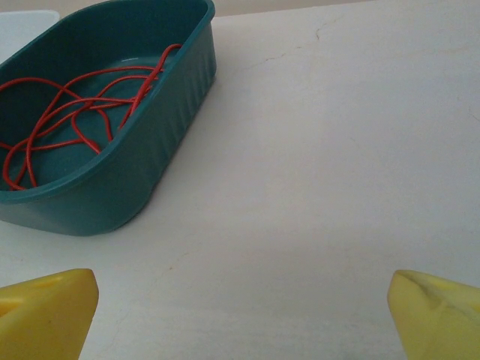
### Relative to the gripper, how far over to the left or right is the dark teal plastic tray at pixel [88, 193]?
8.2cm left

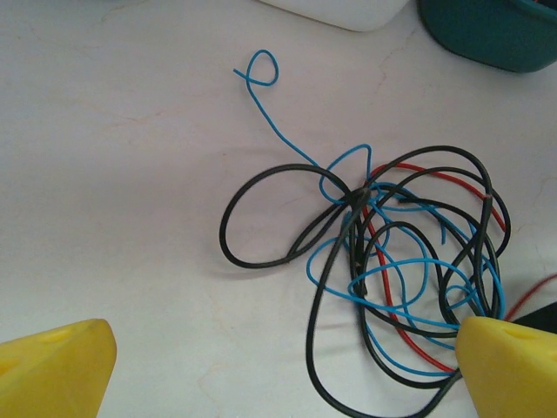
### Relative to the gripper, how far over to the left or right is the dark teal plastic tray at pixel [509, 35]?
17.4cm right

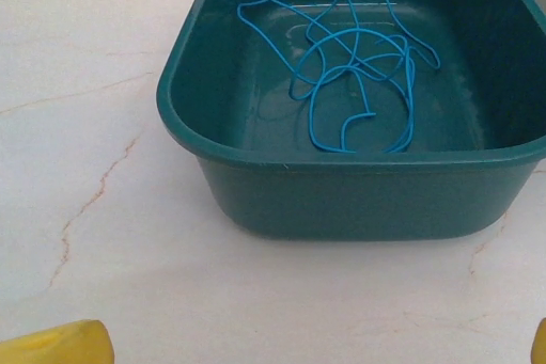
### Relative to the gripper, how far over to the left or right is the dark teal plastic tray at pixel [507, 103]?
9.3cm right

